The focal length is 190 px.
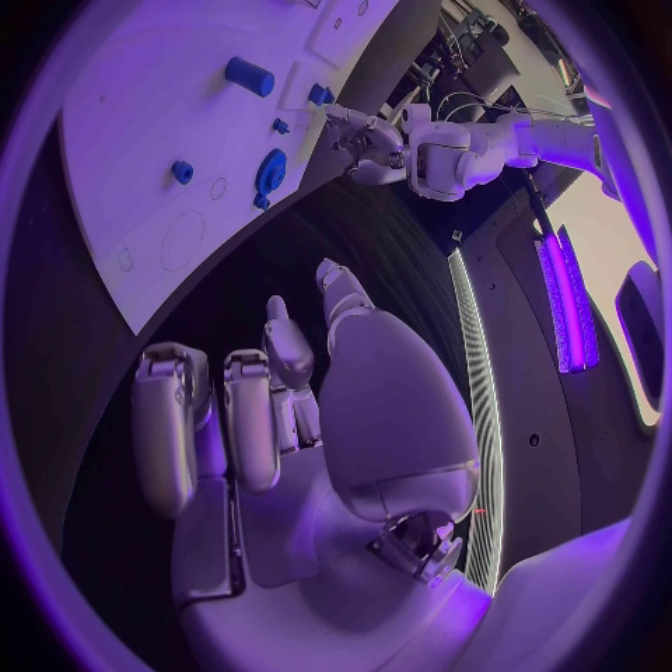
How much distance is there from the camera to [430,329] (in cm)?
130.3

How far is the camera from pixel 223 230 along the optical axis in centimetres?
22.8

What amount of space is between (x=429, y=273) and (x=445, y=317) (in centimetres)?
40.5

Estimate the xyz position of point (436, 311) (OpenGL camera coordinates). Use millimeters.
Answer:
(931, 173, -1508)

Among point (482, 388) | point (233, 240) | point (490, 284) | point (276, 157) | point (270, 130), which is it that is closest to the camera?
point (270, 130)

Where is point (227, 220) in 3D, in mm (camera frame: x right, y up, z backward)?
(-145, 129, -222)

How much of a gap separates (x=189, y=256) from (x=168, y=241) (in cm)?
5.0

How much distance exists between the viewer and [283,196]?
33.8 cm

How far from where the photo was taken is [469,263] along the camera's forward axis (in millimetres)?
2317

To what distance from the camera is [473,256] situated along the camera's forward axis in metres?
2.269

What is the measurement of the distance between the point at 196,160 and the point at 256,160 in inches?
3.94

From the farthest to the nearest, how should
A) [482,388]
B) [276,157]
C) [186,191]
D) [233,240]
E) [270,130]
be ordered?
[482,388] > [233,240] > [276,157] > [270,130] > [186,191]

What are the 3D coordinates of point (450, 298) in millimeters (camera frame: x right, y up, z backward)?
(1449, 360, -2003)

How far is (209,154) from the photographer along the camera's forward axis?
124 millimetres

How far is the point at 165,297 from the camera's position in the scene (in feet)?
0.596

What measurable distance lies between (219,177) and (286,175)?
16.7 centimetres

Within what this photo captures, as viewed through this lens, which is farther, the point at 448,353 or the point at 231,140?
the point at 448,353

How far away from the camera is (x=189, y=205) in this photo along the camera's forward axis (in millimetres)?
142

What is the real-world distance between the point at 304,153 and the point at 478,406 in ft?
5.842

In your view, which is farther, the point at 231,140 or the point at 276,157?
the point at 276,157

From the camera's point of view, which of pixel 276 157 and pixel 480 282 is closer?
pixel 276 157

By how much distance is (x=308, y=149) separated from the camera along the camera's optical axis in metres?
0.285

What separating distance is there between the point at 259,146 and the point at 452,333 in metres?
1.967
